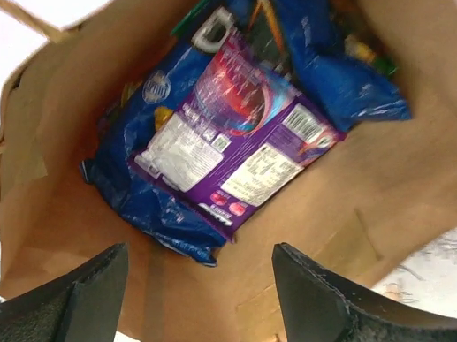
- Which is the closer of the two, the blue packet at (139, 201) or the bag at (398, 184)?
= bag
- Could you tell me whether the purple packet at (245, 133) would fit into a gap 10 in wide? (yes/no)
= yes
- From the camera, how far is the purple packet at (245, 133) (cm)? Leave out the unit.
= 28.5
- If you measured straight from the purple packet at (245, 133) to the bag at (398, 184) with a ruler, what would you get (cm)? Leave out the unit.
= 12.3
